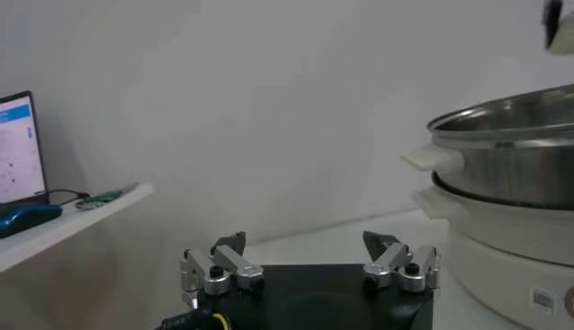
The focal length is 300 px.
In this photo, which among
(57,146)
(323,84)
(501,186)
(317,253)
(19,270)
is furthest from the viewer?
(19,270)

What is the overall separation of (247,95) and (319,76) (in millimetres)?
163

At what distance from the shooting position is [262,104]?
0.648m

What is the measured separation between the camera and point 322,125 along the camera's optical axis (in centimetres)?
65.1

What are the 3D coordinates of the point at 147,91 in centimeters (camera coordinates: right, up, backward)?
(-31.8, 16.9, -65.5)

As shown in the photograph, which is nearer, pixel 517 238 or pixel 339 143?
pixel 517 238

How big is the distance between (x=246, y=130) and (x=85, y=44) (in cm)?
39.8

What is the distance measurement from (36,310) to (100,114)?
57.9 centimetres

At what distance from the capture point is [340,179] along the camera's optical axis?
67.4 cm

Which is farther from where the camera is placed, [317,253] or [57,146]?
[57,146]

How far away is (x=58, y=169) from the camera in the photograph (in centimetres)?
70.0

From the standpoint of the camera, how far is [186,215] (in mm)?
712

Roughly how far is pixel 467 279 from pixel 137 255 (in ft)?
2.359

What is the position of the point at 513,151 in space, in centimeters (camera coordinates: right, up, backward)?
(20.0, 1.5, -26.1)

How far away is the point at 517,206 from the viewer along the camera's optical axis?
268mm

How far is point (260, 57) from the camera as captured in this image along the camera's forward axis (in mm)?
628

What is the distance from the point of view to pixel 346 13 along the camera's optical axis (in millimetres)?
601

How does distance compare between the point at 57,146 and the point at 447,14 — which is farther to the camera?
the point at 57,146

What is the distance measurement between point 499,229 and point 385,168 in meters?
0.372

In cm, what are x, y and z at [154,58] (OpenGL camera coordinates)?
(-29.5, 23.8, -63.9)

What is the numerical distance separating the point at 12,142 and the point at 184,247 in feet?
1.403

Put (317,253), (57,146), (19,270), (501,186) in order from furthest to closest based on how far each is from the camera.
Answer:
(19,270) > (57,146) > (317,253) > (501,186)

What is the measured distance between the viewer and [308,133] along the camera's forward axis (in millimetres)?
656
